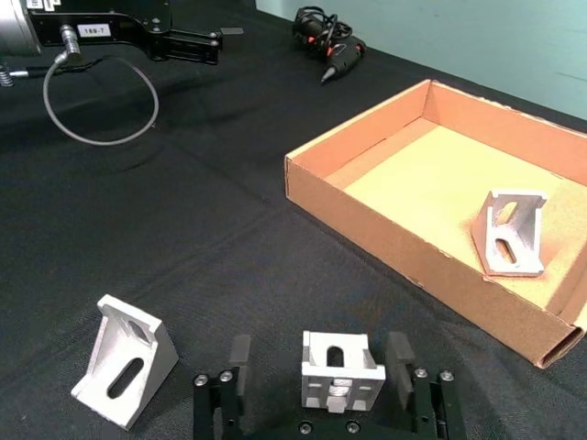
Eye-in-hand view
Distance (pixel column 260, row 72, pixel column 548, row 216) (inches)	14
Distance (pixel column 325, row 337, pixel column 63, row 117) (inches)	14
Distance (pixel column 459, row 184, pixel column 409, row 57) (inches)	24
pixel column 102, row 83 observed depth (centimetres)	43
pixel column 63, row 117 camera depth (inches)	15
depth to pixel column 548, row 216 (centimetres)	28
